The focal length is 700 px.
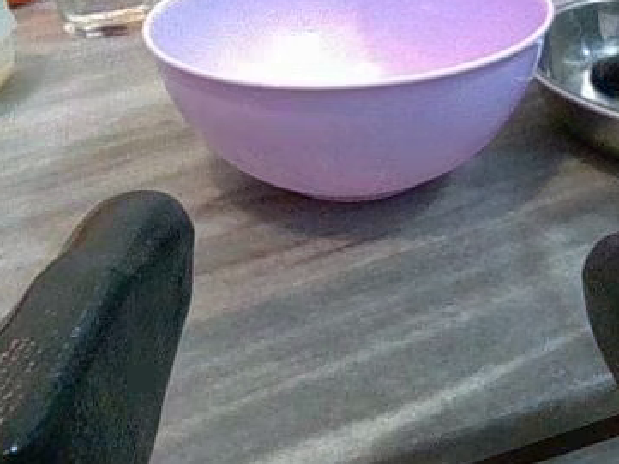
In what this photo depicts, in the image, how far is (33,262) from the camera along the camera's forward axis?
23.9 centimetres

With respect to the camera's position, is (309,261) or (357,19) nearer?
(309,261)

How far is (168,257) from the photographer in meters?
0.091

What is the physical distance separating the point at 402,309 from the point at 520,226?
0.188ft

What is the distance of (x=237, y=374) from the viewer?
19.0 centimetres

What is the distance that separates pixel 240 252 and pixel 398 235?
0.174 feet

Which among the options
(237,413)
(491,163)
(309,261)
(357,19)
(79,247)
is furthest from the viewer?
(357,19)

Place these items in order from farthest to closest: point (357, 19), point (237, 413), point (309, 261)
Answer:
point (357, 19) > point (309, 261) > point (237, 413)

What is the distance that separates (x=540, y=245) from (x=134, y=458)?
6.76 inches

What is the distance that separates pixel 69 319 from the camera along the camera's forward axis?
68 mm

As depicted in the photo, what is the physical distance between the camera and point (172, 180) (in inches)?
10.83

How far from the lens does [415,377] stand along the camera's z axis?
18.3cm

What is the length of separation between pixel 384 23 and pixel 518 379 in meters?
0.177

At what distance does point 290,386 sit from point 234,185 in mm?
104

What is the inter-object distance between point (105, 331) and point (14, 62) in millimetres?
341

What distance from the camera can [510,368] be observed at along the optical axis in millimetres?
182

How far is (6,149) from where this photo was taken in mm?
310

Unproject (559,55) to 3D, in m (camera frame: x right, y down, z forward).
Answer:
(0.110, -0.078, 0.294)

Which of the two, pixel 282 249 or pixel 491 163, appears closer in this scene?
pixel 282 249

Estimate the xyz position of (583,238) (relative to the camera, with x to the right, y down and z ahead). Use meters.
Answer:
(0.090, 0.002, 0.222)

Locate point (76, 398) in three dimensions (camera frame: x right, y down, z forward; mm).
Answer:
(-21, 15, 63)

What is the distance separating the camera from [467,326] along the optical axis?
196 mm
